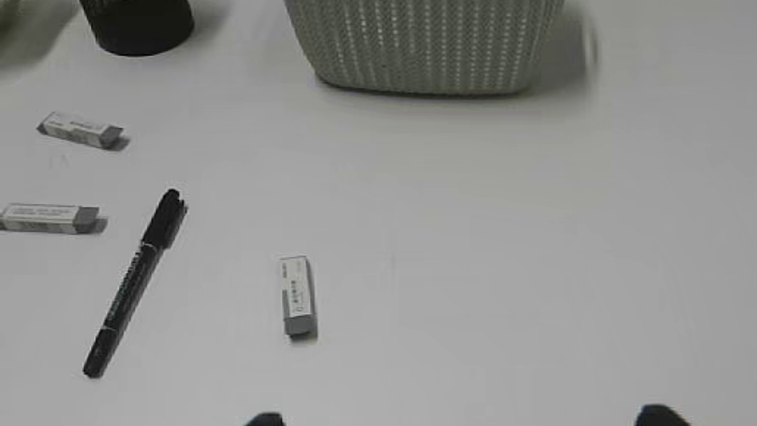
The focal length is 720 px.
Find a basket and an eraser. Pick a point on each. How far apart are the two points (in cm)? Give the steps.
Basket: pixel (427, 38), depth ≈ 49.5 cm
Eraser: pixel (296, 295), depth ≈ 41.1 cm
Gap across the image ≈ 19.1 cm
Depth gap = 49.5 - 41.1 = 8.4 cm
Total distance = √(gap across the image² + depth gap²) = √(19.1² + 8.4²) = 20.9 cm
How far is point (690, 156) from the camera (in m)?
0.508
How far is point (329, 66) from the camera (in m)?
0.524
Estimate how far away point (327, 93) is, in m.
0.539
